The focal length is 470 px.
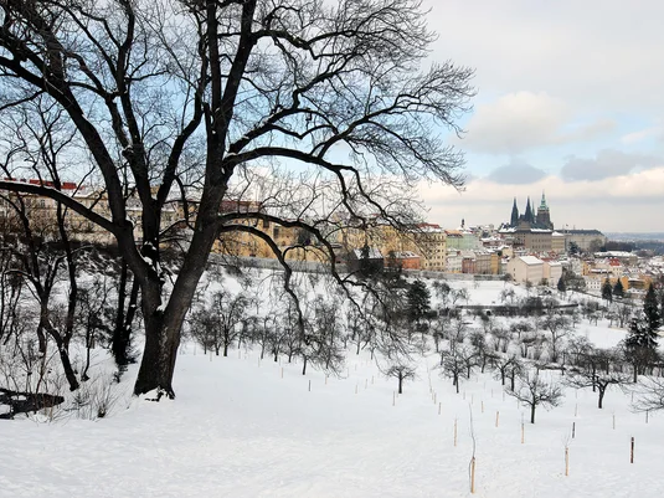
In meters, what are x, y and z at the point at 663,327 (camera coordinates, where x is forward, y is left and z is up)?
(77.64, -55.66, -13.13)

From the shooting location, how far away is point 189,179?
411 inches

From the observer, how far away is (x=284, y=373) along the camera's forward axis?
82.5 feet

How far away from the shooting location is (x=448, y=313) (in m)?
67.5

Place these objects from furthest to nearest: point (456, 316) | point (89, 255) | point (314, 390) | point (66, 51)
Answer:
1. point (456, 316)
2. point (89, 255)
3. point (314, 390)
4. point (66, 51)

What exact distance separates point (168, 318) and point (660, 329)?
85131mm

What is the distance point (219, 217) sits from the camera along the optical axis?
793 centimetres

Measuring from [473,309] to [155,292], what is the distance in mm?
69847

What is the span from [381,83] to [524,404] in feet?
97.4

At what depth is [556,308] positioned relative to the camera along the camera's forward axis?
7643cm

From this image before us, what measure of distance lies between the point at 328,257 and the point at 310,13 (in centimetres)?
415

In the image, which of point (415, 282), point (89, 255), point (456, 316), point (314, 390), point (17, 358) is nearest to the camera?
point (415, 282)

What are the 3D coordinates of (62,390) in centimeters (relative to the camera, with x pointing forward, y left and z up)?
(907, 520, -273)

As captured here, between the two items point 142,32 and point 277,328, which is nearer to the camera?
point 142,32

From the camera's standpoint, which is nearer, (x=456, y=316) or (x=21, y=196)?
(x=21, y=196)

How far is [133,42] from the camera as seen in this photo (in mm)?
7952

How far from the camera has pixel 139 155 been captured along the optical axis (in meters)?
7.80

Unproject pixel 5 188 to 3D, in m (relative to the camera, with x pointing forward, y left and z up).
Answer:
(6.87, 4.77, 0.89)

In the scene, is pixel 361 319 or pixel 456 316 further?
pixel 456 316

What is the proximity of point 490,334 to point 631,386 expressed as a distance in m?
20.5

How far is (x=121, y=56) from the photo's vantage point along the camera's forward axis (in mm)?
7495

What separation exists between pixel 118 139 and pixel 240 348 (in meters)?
30.6

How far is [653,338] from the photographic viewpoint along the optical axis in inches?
2184
